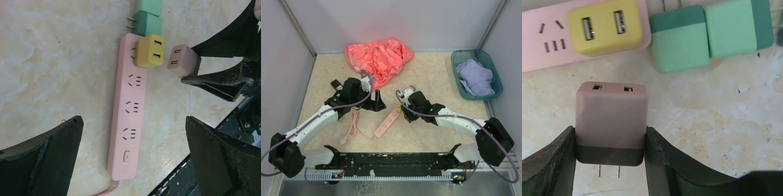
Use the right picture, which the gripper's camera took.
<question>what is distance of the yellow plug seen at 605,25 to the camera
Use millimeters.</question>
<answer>approx. 125 mm</answer>
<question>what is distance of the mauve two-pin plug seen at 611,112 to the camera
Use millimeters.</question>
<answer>approx. 123 mm</answer>
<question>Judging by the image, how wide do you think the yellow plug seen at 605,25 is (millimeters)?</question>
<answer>approx. 27 mm</answer>
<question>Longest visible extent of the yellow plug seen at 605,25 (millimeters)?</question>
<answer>approx. 39 mm</answer>
